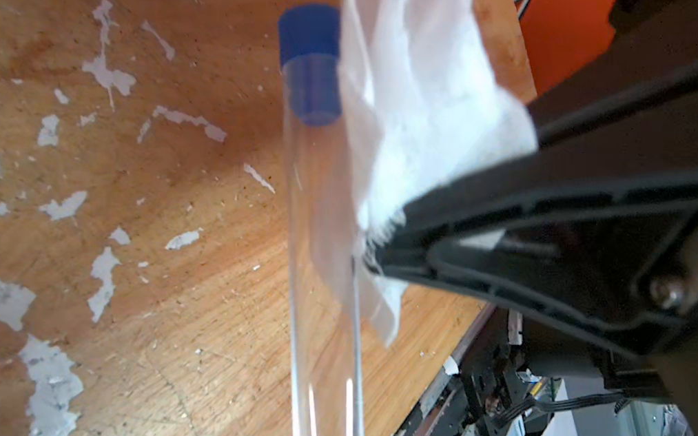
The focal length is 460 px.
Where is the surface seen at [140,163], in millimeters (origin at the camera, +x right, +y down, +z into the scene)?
(-75, -18, 167)

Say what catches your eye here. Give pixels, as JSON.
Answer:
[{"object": "clear test tube", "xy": [327, 369]}]

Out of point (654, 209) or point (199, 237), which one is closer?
point (654, 209)

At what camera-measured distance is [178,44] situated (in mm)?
188

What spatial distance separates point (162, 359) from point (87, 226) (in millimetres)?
48

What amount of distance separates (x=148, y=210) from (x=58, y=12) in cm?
6.5

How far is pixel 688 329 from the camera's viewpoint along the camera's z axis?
0.368 ft

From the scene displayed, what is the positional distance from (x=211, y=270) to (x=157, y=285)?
23 millimetres

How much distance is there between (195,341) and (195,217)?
45 mm

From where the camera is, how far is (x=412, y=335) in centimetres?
27.8

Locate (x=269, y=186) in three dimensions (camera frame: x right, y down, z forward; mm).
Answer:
(-36, -13, 212)

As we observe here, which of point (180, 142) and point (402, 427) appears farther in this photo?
point (402, 427)

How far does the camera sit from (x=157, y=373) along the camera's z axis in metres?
0.155

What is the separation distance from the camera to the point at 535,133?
0.100 meters

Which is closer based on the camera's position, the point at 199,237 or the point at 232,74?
the point at 199,237

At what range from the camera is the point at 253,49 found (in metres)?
0.220

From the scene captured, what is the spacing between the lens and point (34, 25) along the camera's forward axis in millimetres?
149

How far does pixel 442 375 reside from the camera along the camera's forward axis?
302mm
